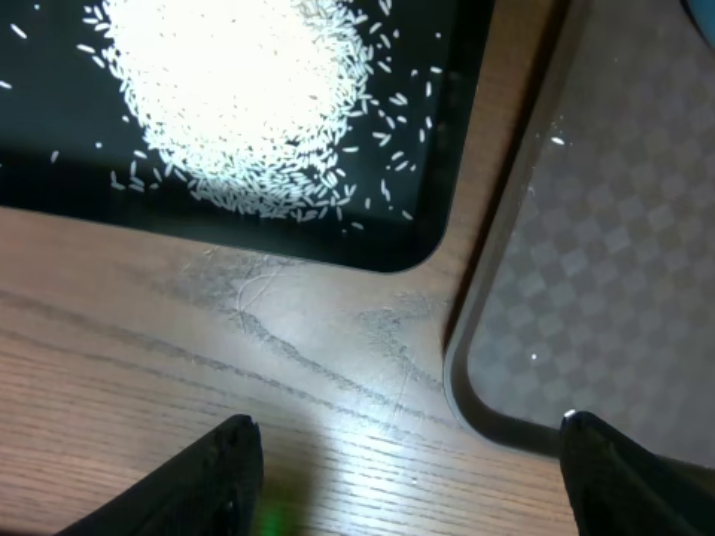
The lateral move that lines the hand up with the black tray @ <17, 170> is 18.1 cm to the left.
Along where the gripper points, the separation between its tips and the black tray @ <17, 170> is 14.9 cm.
